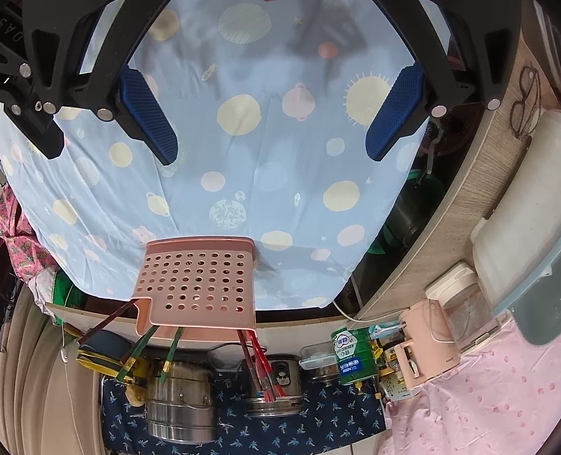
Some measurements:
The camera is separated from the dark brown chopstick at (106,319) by 22.5 centimetres.
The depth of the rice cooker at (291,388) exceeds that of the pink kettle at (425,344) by 22.0 centimetres.
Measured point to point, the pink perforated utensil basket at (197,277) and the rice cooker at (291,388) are 69.7 centimetres apart.
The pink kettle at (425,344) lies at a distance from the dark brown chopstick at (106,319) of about 72.0 centimetres.
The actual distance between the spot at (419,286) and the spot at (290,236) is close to 37.5 centimetres.
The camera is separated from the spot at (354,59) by 18.2 centimetres.
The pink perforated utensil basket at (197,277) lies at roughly 29.4 centimetres from the camera.
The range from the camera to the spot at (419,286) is 48.2 centimetres.
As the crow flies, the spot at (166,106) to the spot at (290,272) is 33.5 centimetres.
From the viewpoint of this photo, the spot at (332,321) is 61.7 centimetres away.
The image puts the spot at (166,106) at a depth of 19.8 centimetres.
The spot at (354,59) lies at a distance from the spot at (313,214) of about 21.3 centimetres.
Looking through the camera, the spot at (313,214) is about 32.6 centimetres away.
